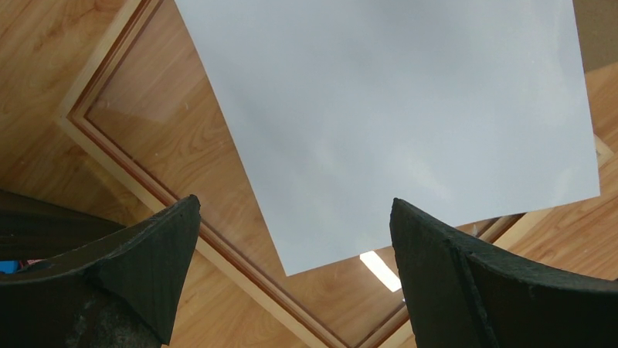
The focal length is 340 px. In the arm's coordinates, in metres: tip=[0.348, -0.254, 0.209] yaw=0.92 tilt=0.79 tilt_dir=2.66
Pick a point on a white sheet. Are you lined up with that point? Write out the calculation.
White sheet: at (398, 83)
Spot straight below the gripper: (325, 162)
Offset right in the picture ~ 0.068 m
Offset up in the picture ~ 0.078 m
Picture right, in the arm's axes = (cos(yaw), sin(yaw)) = (cos(0.92), sin(0.92)) = (0.606, 0.796)
Picture up, in the arm's axes = (-sin(yaw), cos(yaw)) = (-0.796, 0.606)
Move = offset right * picture right + offset up * picture up = 0.068 * (0.606, 0.796) + 0.078 * (-0.796, 0.606) = (-0.021, 0.101) m
Goal = tip + move = (0.348, -0.254) + (-0.021, 0.101) = (0.327, -0.153) m
Distance to move = sqrt((-0.021)**2 + 0.101**2) = 0.103 m
Lined up (within 0.02 m)? 0.103 >= 0.02, so no
